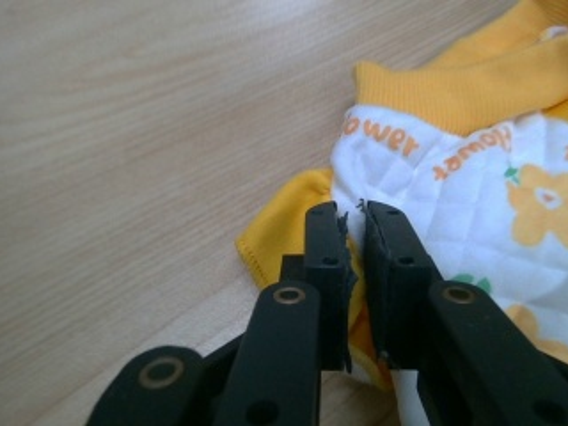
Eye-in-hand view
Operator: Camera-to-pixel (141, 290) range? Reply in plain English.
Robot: The distance from the camera to pixel (141, 290) is 12.0 cm.
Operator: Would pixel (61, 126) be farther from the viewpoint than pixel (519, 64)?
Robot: Yes
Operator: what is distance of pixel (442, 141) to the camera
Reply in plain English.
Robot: Along the camera's viewing axis, pixel (442, 141) is 10.2 cm out.
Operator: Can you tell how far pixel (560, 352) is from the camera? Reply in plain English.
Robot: In camera coordinates, pixel (560, 352) has a depth of 8.4 cm.
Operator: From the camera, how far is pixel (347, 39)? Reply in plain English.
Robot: Pixel (347, 39) appears at a camera distance of 15.8 cm.
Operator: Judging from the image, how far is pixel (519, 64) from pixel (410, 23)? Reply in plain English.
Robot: The direct distance between pixel (519, 64) and pixel (410, 23) works out to 6.6 cm.
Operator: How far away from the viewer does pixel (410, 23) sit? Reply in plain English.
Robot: Pixel (410, 23) lies at roughly 16.1 cm from the camera.
